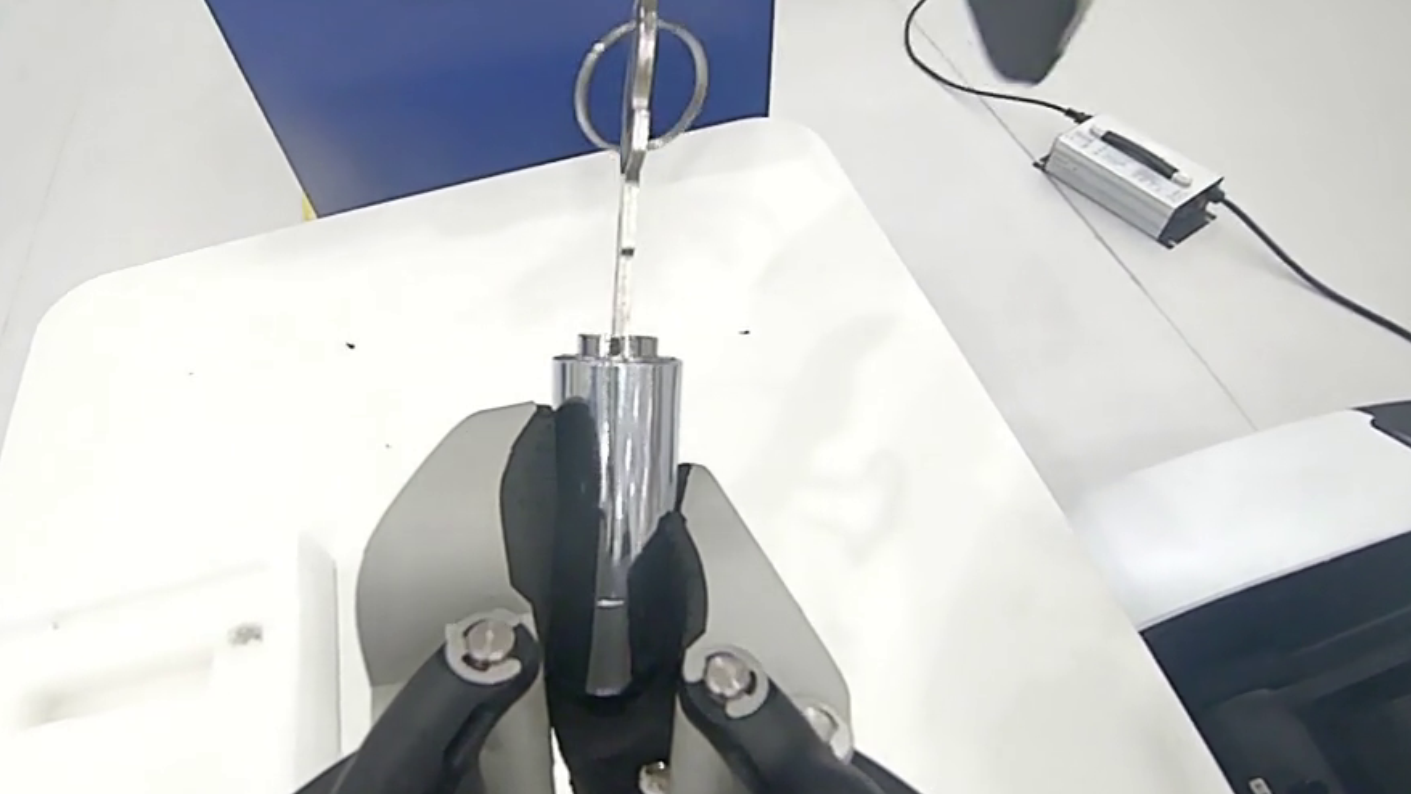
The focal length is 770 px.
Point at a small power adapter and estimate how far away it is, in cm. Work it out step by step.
Position in the image: (1112, 166)
Edges: (1064, 134), (1209, 220)
Size in pixels = √((1209 − 1064)² + (220 − 134)²) = 169 px
Physical size ≈ 28.2 cm
Depth = focal length × physical size / size in pixels = 770 × 28.2 / 169 = 128.5 cm
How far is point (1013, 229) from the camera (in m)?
1.328
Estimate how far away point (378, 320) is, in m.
0.515
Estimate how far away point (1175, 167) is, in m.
1.256
